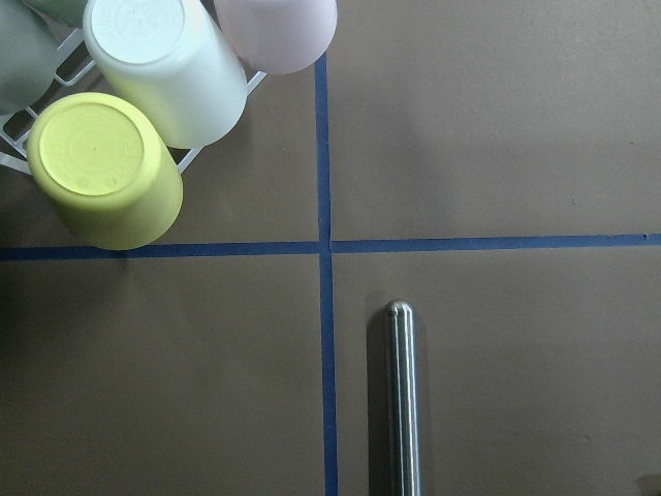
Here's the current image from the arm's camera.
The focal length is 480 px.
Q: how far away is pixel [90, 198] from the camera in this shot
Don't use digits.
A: two hundred nineteen millimetres
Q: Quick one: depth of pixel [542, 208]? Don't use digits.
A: three hundred ninety-two millimetres
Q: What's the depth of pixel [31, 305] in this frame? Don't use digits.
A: three hundred sixty-four millimetres
